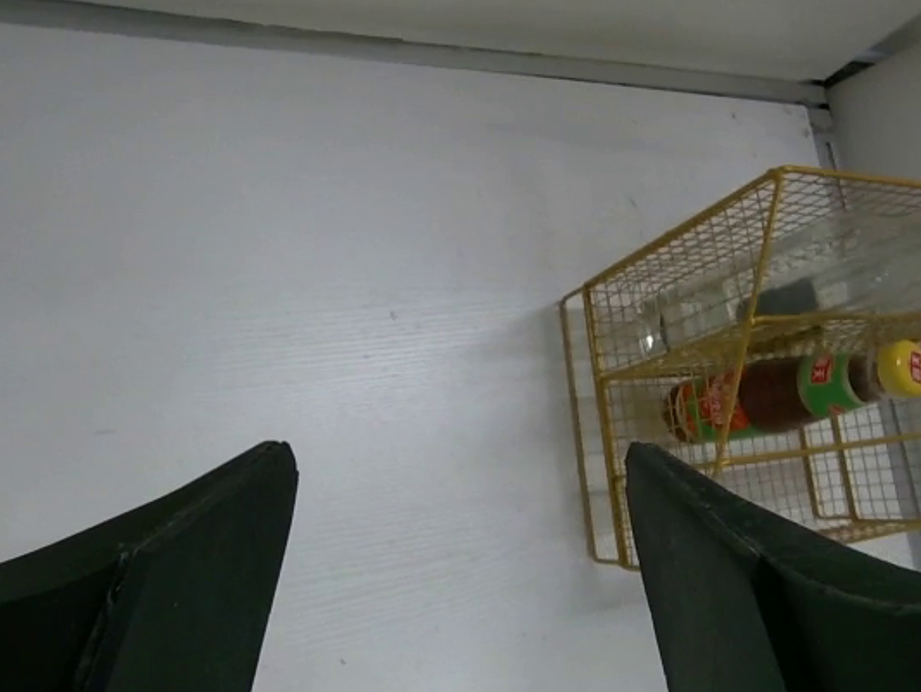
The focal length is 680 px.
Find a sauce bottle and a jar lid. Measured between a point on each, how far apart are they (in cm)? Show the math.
Sauce bottle: pixel (793, 391), depth ≈ 43.5 cm
Jar lid: pixel (904, 372), depth ≈ 38.0 cm
Difference across the image ≈ 4.0 cm
Depth difference = 43.5 − 38.0 = 5.5 cm
Distance = √(difference across the image² + depth difference²) = √(4.0² + 5.5²) = 6.8 cm
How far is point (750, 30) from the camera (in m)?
0.64
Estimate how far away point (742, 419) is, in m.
0.47
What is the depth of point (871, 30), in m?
0.68
